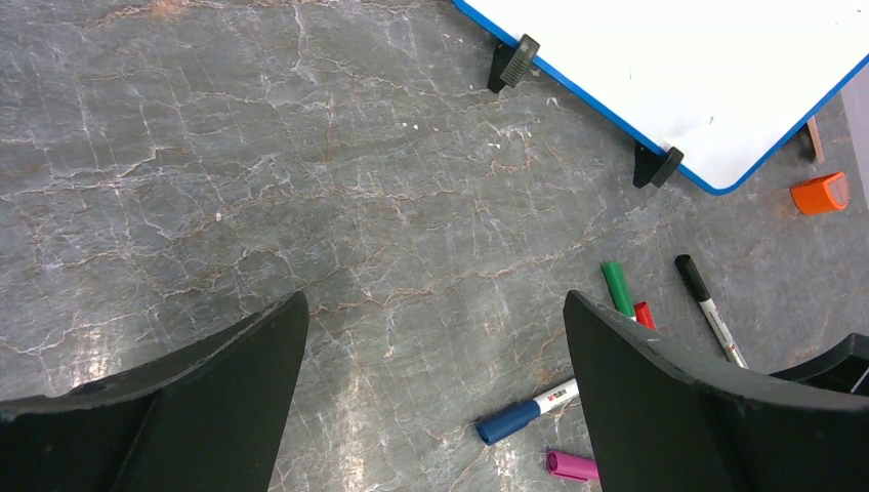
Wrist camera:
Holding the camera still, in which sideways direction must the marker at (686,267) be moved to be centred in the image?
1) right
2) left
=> 2)
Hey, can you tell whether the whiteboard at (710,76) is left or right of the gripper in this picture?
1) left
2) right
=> 2)
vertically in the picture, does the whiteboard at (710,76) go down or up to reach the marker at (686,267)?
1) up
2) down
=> 2)
